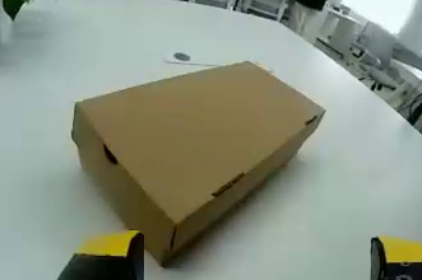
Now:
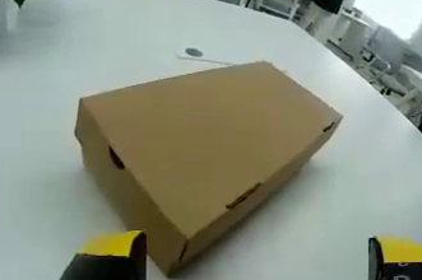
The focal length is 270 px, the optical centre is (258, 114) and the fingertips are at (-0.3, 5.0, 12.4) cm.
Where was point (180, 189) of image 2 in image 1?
[169, 178]
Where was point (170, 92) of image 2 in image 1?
[159, 94]
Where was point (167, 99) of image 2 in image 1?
[155, 100]
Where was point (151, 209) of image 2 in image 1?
[142, 199]
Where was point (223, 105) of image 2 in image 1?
[208, 103]
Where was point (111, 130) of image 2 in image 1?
[105, 130]
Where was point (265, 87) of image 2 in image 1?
[250, 86]
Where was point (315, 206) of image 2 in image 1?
[303, 197]
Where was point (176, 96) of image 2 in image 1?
[163, 96]
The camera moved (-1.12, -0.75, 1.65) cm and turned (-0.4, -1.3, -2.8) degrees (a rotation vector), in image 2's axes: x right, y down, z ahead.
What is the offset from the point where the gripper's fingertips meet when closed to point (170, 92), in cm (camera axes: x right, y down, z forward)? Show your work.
Same point in image 1: (159, 94)
Lens distortion: small
With the camera's turn undone = (159, 94) rotated by (0.4, 1.3, 2.8) degrees = (167, 88)
Parallax in y = 88 - 92 = -4 px, too small to triangulate
Estimated depth ~ 26.0 cm
Right of the camera ~ -8.9 cm
Down from the camera ~ -2.2 cm
From the fingertips = (right, down, depth) - fingertips = (-8.9, -2.2, 26.0) - (-0.3, 5.0, 12.4) = (-8.6, -7.2, 13.6) cm
Between the fingers? no
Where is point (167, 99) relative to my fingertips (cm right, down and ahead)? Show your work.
Same point in image 1: (155, 100)
Lens distortion: small
With the camera's turn undone = (155, 100) rotated by (0.4, 1.3, 2.8) degrees = (163, 93)
Parallax in y = 93 - 99 = -6 px, too small to triangulate
Estimated depth ~ 24.9 cm
Right of the camera ~ -8.8 cm
Down from the camera ~ -1.4 cm
From the fingertips = (right, down, depth) - fingertips = (-8.8, -1.4, 24.9) - (-0.3, 5.0, 12.4) = (-8.5, -6.4, 12.5) cm
Between the fingers? no
